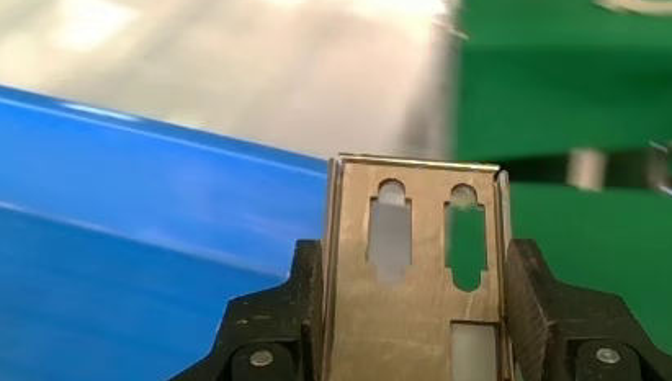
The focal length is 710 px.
Q1. So which is further, the spot at pixel (450, 375) or the spot at pixel (566, 336)?
A1. The more distant is the spot at pixel (450, 375).

Q2. The spot at pixel (581, 316) is less than 10 centimeters from camera, true? Write 1 for yes and 0 for no.
A2. 0

Q3. What distance separates the spot at pixel (450, 375) from the spot at pixel (8, 332)? No need to be exact.
A3. Looks like 25 centimeters.

Q4. I need to know which of the spot at pixel (92, 7) and the spot at pixel (118, 134) is farther from the camera.
A4. The spot at pixel (92, 7), I'd say.

Q5. What is the depth value of the spot at pixel (8, 332)? No need to be exact.
A5. Maybe 32 centimeters.

